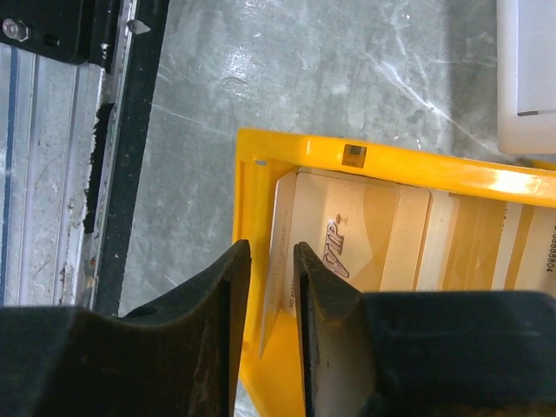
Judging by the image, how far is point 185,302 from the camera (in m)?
0.078

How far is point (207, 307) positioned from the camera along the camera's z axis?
7.5cm

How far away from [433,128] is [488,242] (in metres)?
0.062

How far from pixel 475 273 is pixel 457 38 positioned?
0.370ft

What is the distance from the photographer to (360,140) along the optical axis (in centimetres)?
18.0

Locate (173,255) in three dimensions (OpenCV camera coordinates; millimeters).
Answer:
(-72, 32, 221)

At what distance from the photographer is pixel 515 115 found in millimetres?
133

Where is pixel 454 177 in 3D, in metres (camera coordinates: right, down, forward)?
(0.050, -0.008, 0.100)

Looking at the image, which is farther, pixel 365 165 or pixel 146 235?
pixel 146 235

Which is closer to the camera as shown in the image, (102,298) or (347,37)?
(347,37)

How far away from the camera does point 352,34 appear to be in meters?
0.169

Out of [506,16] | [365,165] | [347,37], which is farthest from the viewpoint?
[347,37]

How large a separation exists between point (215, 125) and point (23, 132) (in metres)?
0.135

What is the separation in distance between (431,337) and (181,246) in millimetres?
202

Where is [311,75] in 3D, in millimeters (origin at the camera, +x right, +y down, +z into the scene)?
(14, -68, 178)

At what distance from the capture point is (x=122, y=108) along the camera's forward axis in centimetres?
21.8

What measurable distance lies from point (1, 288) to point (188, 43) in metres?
0.235

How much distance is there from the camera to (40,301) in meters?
0.254

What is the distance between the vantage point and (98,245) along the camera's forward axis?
241mm

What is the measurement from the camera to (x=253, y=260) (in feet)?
0.501

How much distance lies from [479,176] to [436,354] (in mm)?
82

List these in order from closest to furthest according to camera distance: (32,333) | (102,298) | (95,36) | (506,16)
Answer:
(32,333) → (506,16) → (95,36) → (102,298)
